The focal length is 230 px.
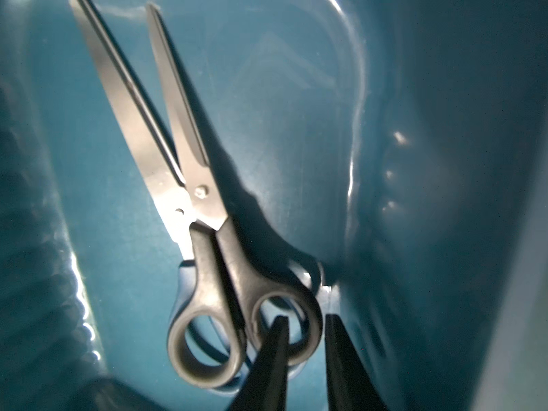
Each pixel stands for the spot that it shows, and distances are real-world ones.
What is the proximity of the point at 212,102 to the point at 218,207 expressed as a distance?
4.1 centimetres

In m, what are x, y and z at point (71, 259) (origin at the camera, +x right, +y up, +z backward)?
(-0.100, -0.025, -0.127)

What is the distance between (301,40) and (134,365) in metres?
0.19

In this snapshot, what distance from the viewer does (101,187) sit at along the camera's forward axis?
0.11 m

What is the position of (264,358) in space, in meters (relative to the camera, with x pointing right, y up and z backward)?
(-0.003, -0.046, -0.076)

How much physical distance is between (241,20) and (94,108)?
6.8cm

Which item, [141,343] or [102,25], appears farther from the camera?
[141,343]

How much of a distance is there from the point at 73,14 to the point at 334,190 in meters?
0.12

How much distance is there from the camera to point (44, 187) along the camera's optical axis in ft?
0.38

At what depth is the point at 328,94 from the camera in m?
0.09

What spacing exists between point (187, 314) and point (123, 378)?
87mm

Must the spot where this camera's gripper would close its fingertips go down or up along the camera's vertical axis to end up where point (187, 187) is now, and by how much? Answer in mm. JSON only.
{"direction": "up", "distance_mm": 57}

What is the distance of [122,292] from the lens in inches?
5.16

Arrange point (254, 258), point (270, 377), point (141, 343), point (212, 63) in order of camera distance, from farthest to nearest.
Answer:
point (141, 343), point (254, 258), point (212, 63), point (270, 377)

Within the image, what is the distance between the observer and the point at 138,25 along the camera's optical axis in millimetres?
90

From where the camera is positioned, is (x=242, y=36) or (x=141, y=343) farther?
(x=141, y=343)

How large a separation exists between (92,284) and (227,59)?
126mm

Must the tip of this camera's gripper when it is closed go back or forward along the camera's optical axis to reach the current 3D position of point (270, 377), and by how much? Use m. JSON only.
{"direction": "back", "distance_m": 0.025}

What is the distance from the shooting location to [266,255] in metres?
0.12

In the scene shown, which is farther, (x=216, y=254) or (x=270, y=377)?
(x=216, y=254)

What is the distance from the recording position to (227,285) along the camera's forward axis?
111mm

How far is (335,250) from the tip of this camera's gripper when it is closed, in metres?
0.04

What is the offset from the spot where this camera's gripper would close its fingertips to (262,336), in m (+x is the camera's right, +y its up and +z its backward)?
(-0.016, -0.011, -0.021)

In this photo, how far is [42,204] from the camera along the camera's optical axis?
117mm

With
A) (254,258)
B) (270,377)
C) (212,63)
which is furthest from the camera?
(254,258)

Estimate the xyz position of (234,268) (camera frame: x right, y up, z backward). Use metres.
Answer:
(-0.017, -0.027, -0.110)

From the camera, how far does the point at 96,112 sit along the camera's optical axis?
101 mm
